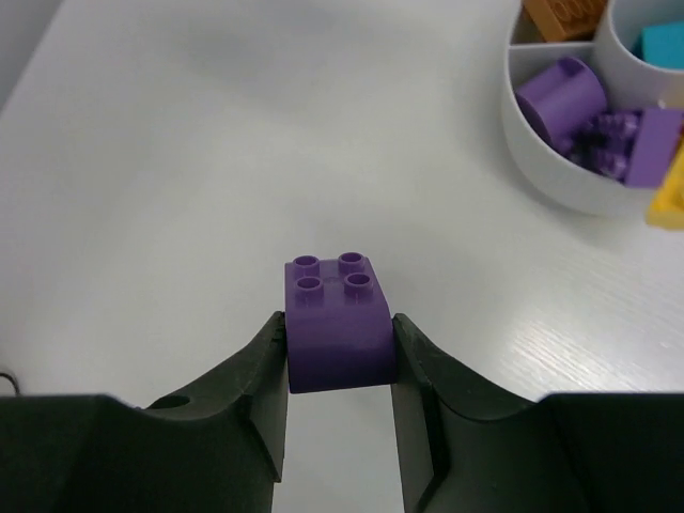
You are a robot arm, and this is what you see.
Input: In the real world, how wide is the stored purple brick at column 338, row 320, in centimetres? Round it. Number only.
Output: 3
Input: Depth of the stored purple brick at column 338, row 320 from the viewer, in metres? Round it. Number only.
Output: 0.13
